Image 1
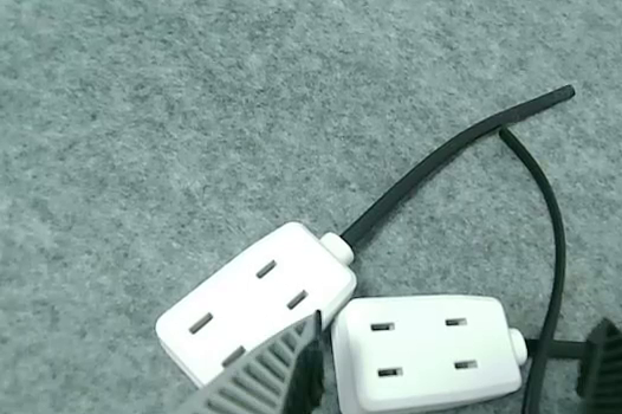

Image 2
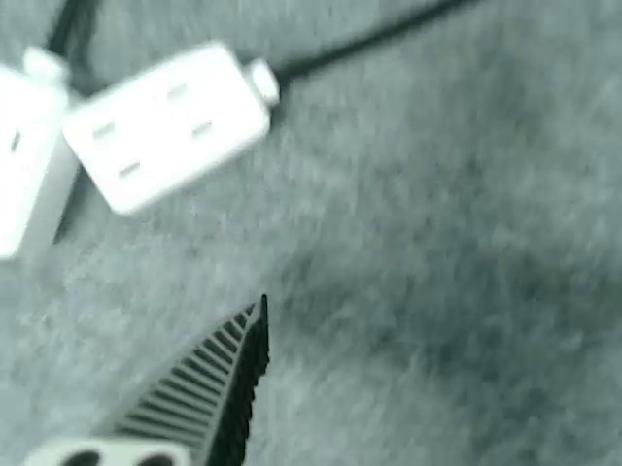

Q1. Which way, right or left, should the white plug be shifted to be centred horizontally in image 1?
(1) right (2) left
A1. (2) left

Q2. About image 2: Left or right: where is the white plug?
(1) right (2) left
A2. (2) left

